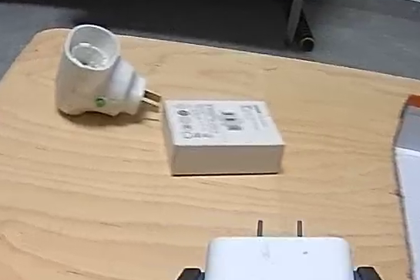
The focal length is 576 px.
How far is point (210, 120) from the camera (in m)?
0.369
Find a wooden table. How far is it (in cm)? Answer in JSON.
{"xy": [98, 209], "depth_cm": 31.7}
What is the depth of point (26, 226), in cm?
29.4
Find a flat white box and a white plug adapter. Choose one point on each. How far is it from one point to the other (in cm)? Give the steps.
Flat white box: pixel (222, 136), depth ≈ 35.8 cm
White plug adapter: pixel (92, 81), depth ≈ 35.9 cm
Offset across the image ≈ 9.3 cm
Depth offset = 35.9 - 35.8 = 0.1 cm
Distance = √(offset across the image² + depth offset²) = √(9.3² + 0.1²) = 9.3 cm
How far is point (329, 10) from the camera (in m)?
1.651
